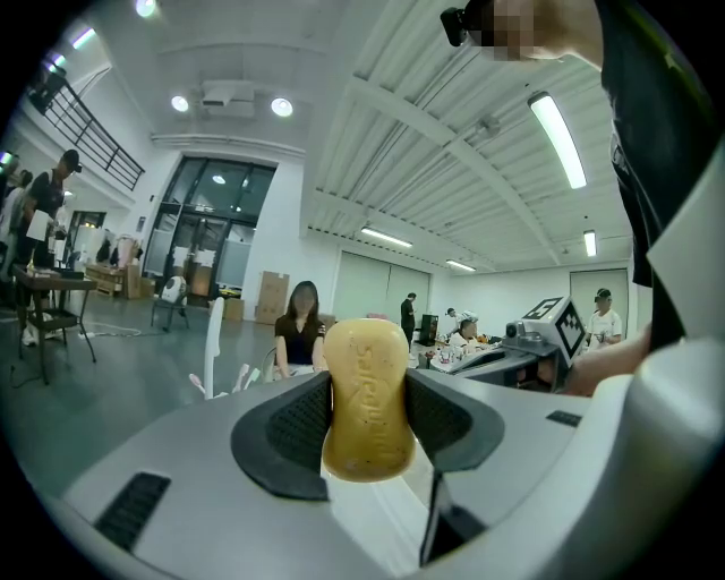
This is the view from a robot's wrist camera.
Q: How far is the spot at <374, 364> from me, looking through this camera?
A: The picture puts the spot at <374, 364> at a depth of 0.08 metres.
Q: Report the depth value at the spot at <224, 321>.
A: Measured from the camera, the spot at <224, 321> is 3.19 metres away.
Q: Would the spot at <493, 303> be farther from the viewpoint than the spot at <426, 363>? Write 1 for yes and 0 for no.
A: 1
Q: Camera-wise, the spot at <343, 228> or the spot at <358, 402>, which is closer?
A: In this photo, of the spot at <343, 228> and the spot at <358, 402>, the one closer to the camera is the spot at <358, 402>.
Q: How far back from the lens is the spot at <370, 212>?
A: The camera is separated from the spot at <370, 212> by 3.05 metres.
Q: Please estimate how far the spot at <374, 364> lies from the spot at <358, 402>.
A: The straight-line distance between the spot at <374, 364> and the spot at <358, 402> is 0.02 metres.
